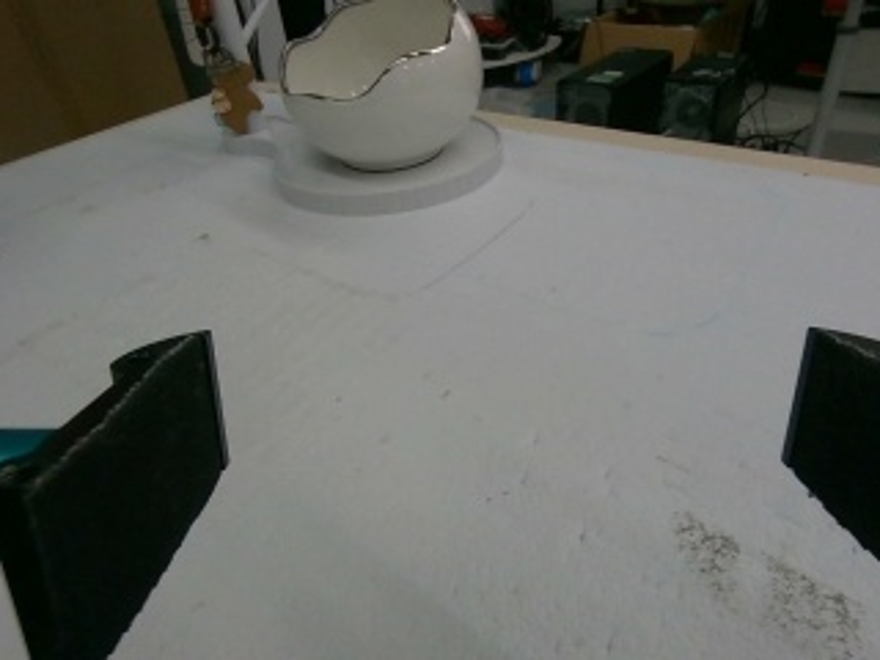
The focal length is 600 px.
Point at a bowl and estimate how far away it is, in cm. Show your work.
Position in the image: (386, 125)
Opposite edges: (281, 85), (479, 85)
Apparent size = 479 - 281 = 198 px
Physical size ≈ 12.9 cm
Depth = focal length * physical size / apparent size = 600 * 12.9 / 198 = 39.1 cm
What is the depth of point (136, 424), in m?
0.067
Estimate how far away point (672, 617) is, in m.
0.162
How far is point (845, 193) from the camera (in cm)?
34.5
